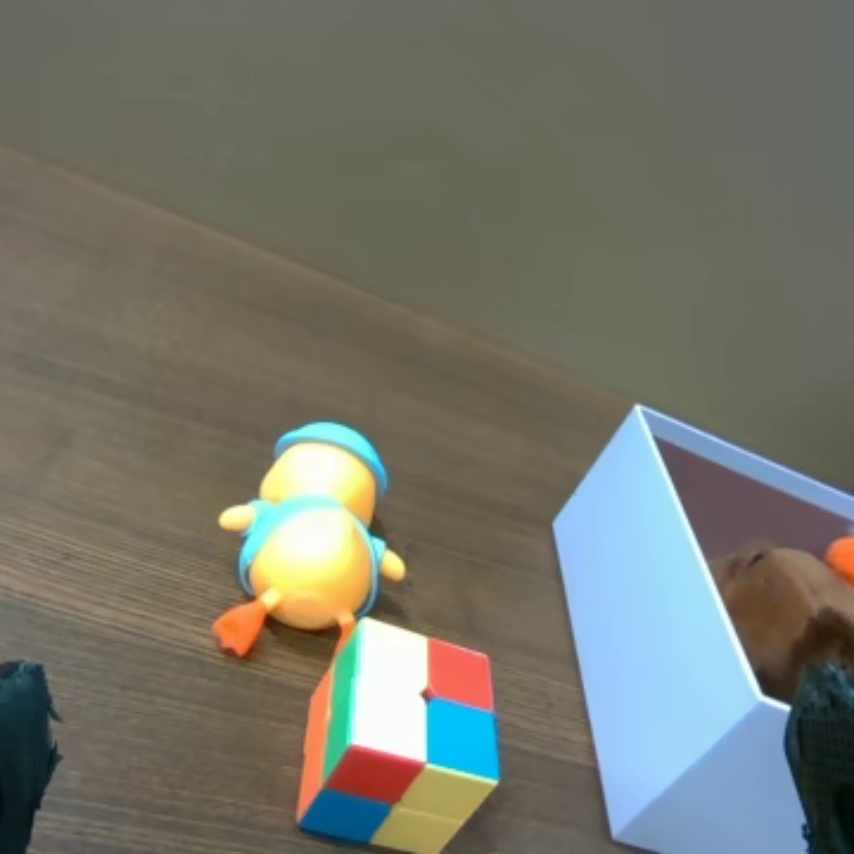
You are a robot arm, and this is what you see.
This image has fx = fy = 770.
To drag a selection box from the center of the colour cube at pixel (399, 767) to the center of the yellow duck toy at pixel (314, 561) in top-origin pixel coordinates, would the y displacement be negative or positive?
A: negative
B: positive
A
If a banner gradually covered the image from the bottom up, which of the yellow duck toy at pixel (314, 561) or the colour cube at pixel (399, 767) would be hidden first?
A: the yellow duck toy
B: the colour cube
B
